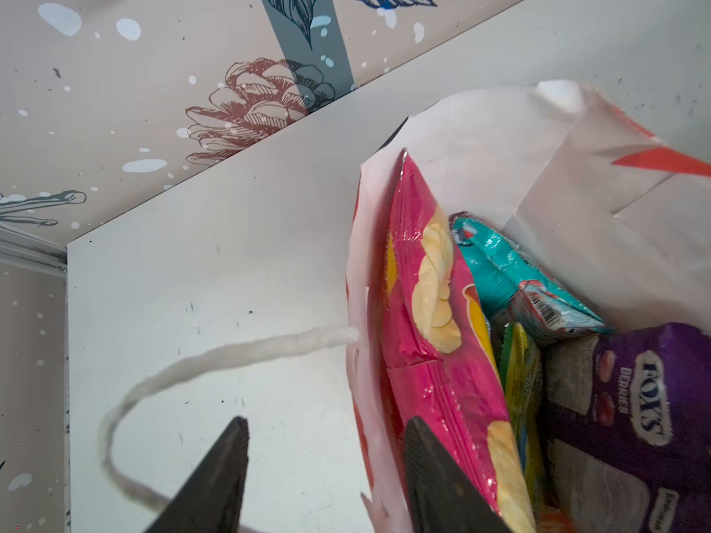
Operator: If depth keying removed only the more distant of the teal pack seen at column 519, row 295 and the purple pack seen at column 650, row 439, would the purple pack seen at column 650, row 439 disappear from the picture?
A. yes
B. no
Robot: B
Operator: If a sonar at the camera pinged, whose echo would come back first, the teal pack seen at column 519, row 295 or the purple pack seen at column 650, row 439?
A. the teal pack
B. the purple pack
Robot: B
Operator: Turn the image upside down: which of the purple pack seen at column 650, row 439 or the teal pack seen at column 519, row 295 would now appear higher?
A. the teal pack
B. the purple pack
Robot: B
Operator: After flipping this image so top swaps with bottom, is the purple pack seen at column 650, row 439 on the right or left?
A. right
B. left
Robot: A
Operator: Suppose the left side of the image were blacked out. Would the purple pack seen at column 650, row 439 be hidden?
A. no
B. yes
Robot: A
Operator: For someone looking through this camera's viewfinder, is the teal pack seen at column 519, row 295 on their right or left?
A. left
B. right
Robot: B
